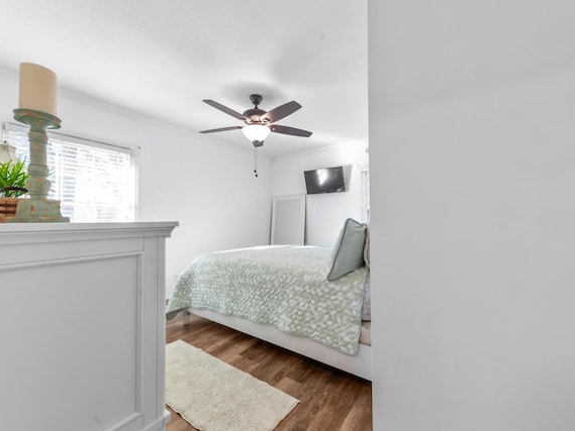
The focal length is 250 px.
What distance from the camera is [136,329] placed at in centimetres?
92

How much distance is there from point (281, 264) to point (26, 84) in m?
1.81

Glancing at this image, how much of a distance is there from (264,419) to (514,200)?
158 centimetres

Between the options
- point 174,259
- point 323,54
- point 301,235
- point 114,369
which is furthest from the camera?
point 301,235

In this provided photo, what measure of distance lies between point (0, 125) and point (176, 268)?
2.28 m

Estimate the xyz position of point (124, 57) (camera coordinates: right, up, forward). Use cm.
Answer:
(-135, 132, 206)

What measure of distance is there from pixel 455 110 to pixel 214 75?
2.27 meters

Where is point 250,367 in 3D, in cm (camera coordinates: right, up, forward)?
(-29, -117, 190)

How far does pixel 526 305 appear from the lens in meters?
0.55

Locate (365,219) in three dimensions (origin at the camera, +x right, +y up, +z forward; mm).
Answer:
(1323, -67, 4178)

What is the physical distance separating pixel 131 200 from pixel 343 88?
111 inches

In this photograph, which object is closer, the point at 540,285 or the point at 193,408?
the point at 540,285

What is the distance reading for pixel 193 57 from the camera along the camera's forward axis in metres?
2.06

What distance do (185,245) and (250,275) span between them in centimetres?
184

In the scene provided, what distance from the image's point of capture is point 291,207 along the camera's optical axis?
16.4ft

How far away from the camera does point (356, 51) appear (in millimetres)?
1973

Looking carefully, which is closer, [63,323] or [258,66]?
[63,323]

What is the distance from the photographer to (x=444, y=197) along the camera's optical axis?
633 mm

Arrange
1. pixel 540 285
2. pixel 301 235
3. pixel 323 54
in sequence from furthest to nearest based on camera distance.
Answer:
pixel 301 235, pixel 323 54, pixel 540 285

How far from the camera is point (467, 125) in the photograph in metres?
0.61

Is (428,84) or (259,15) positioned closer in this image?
(428,84)

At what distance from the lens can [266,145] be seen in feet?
14.7

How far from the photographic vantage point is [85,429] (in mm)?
794
